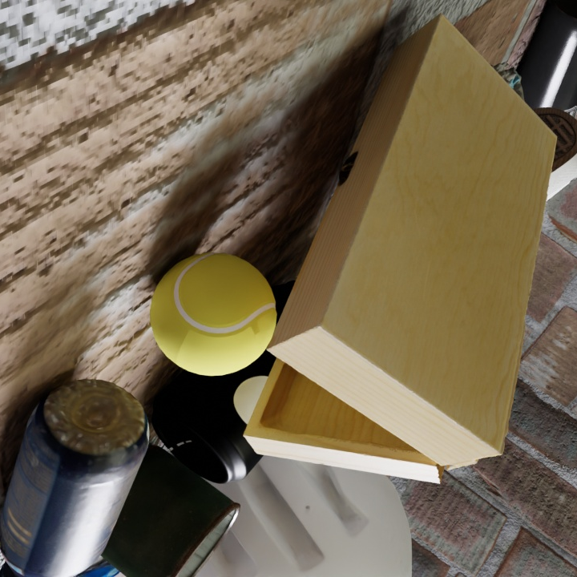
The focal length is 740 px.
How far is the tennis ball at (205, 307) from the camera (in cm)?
39.0
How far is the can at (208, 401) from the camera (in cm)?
52.8
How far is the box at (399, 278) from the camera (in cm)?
46.0
